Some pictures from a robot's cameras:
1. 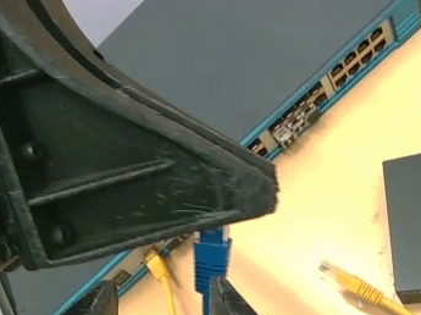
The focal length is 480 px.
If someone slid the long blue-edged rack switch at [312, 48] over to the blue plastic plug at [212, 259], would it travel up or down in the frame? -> down
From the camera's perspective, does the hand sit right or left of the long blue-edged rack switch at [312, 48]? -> left
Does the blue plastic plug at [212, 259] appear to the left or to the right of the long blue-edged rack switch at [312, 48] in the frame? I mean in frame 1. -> left
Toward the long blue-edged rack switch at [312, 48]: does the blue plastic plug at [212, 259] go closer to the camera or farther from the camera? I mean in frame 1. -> farther
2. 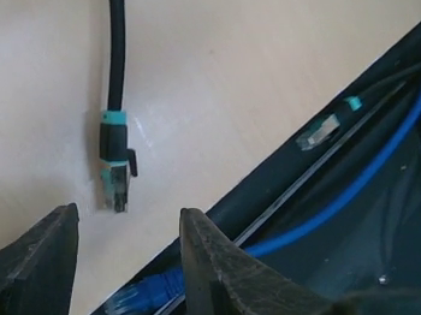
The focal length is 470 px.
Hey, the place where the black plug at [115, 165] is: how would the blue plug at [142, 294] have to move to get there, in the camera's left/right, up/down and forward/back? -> left 0.011 m, up 0.059 m, back 0.021 m
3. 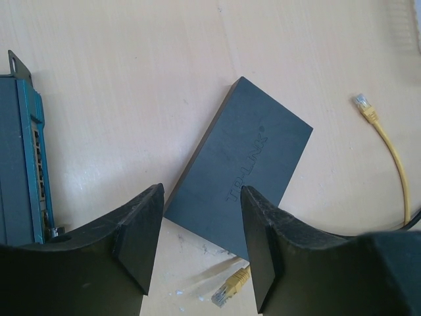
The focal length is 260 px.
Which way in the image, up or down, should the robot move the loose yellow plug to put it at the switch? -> up
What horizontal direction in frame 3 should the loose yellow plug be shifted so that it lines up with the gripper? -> left
